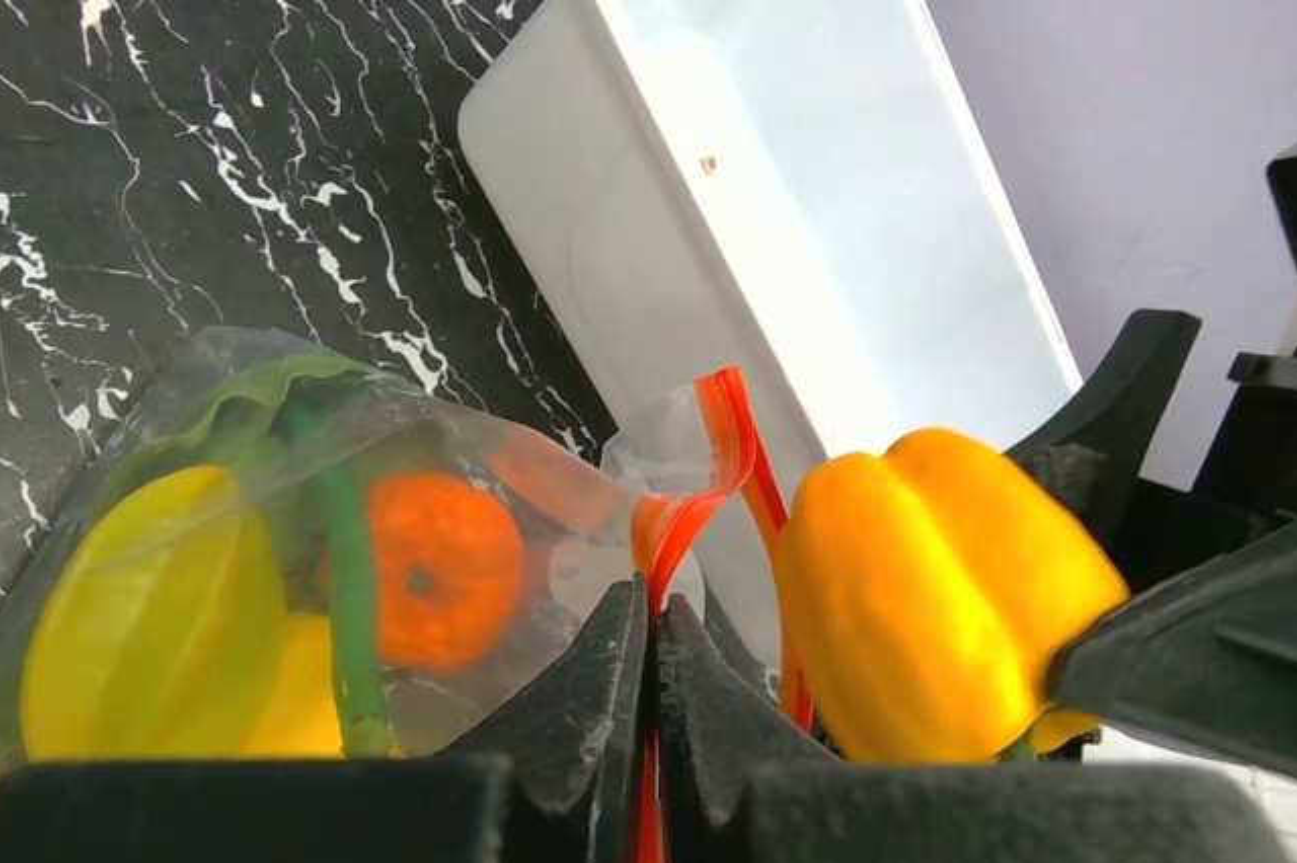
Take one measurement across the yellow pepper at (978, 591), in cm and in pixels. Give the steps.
Actual size ≈ 7.0 cm
Opposite edges: (799, 651), (1101, 551)
Apparent size = √((1101 − 799)² + (651 − 551)²) = 318 px
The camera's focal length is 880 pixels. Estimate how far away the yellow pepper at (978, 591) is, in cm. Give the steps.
Depth = focal length × actual size / apparent size = 880 × 7.0 / 318 = 19.4 cm
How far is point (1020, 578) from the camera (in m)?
0.184
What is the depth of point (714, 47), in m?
0.610
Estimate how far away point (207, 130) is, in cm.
36.8
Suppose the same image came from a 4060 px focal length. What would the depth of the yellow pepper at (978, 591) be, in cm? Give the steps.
Depth = focal length × actual size / apparent size = 4060 × 7.0 / 318 = 89.4 cm
